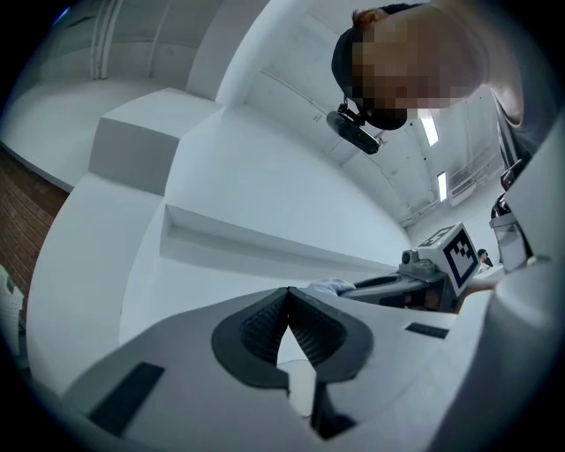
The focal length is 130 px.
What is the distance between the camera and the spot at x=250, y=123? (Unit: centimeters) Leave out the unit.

97.1

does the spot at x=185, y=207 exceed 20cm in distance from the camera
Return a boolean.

true

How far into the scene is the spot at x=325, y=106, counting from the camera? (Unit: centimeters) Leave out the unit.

134.1

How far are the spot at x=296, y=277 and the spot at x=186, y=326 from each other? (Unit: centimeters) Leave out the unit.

69.7

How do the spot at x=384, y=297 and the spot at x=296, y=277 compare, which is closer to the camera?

spot at x=384, y=297

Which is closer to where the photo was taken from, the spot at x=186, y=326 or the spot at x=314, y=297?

spot at x=186, y=326

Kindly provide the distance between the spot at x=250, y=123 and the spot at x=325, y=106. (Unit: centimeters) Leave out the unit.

110.4

